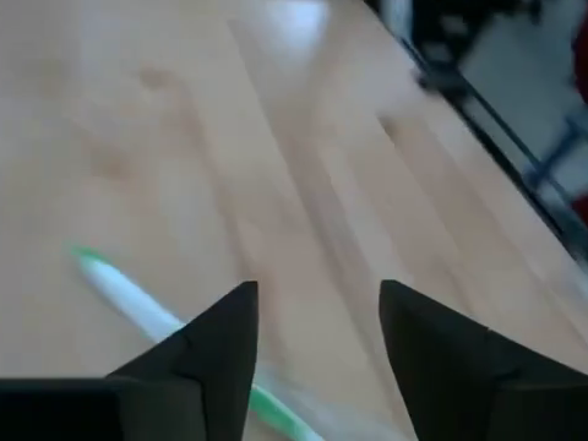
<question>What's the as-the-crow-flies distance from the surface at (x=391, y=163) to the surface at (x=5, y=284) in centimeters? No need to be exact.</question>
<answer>23 cm.</answer>
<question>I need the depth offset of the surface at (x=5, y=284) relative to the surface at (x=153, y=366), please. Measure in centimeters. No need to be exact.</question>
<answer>9 cm.</answer>
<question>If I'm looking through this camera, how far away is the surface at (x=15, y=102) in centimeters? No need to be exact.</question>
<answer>21 cm.</answer>
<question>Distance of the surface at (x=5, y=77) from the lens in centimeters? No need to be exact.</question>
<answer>22 cm.</answer>
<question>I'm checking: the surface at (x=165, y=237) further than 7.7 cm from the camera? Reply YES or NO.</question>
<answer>YES.</answer>
